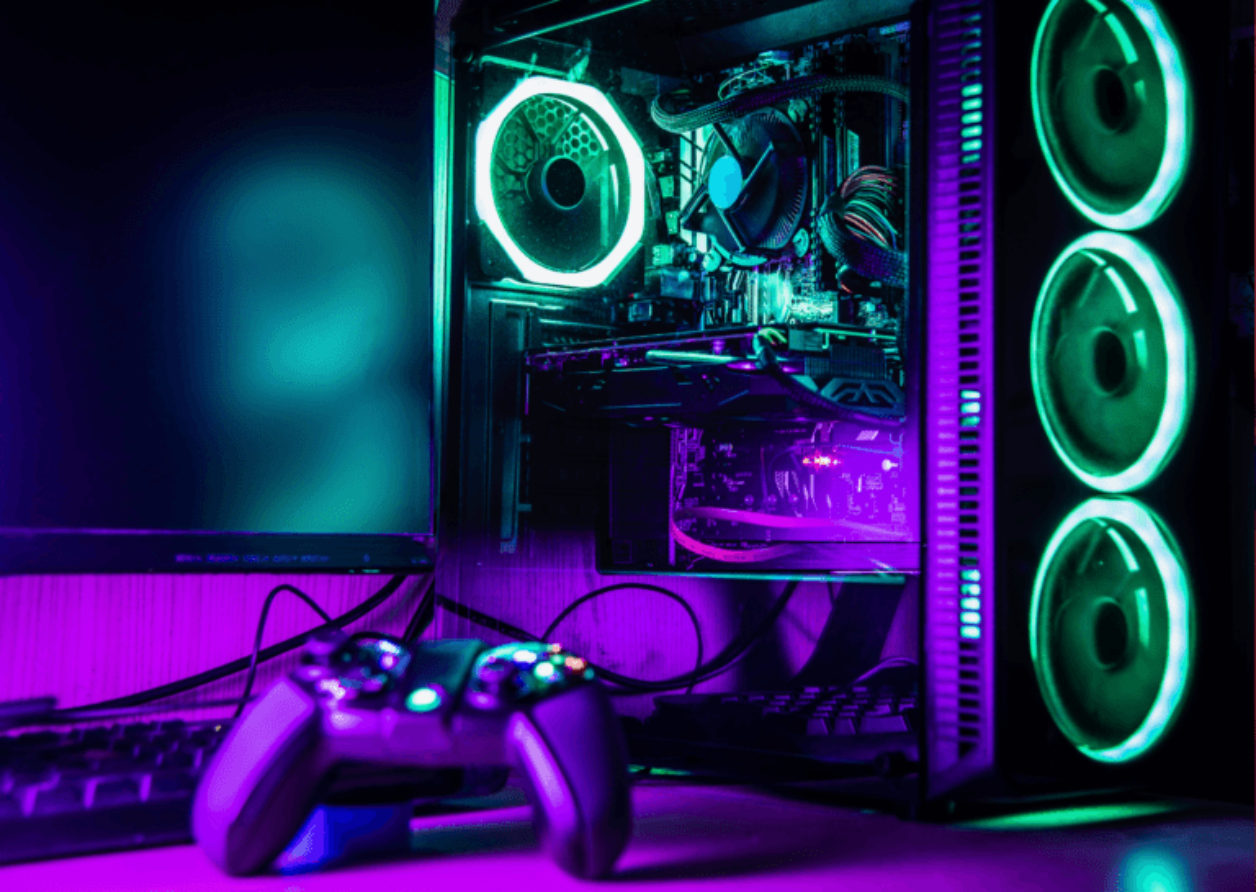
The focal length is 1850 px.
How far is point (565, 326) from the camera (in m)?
0.997
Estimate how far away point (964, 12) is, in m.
0.785
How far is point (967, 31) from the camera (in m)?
0.784
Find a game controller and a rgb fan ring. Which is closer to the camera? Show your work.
Game controller: at (421, 745), depth ≈ 69.5 cm
Rgb fan ring: at (1111, 629), depth ≈ 83.1 cm
Depths: 69.5 < 83.1
Closer: game controller
